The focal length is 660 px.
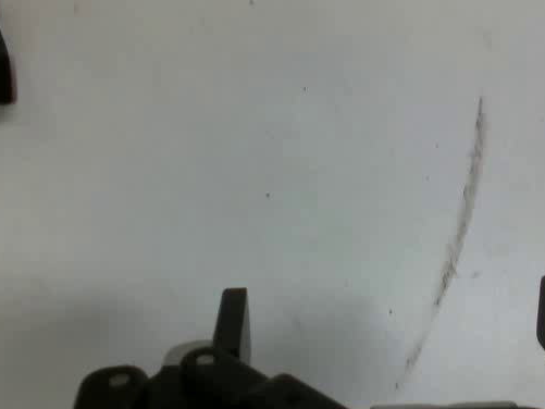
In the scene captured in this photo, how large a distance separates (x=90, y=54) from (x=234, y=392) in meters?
0.213

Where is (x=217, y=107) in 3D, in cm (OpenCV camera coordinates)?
(-2.5, -4.4, 30.2)

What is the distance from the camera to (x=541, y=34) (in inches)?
12.33

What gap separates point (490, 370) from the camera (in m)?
0.325

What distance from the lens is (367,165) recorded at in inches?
12.19

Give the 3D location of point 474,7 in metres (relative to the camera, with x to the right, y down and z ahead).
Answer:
(0.094, -0.092, 0.310)

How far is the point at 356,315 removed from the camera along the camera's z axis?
31.6 cm

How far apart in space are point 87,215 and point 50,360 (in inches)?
2.74

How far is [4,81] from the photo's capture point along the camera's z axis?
0.284 metres

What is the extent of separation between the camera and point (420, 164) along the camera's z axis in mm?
312

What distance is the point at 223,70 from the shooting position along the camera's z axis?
0.988 feet

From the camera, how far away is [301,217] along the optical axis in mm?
309

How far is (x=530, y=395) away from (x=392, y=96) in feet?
0.542

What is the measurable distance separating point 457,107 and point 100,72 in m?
0.164

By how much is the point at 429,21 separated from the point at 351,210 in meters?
0.094

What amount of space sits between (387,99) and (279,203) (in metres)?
0.070

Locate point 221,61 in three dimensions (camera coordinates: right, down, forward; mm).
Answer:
(-23, -65, 301)

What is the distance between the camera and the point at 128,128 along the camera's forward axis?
299 millimetres
